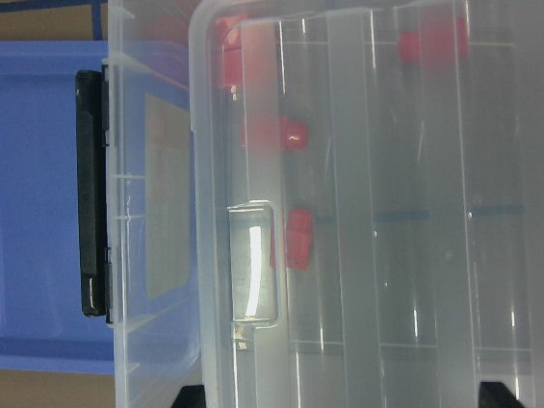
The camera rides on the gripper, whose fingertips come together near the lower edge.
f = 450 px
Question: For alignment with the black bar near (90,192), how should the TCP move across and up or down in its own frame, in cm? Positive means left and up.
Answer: +16.3, +6.8

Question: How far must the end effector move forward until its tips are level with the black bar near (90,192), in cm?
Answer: 15.7

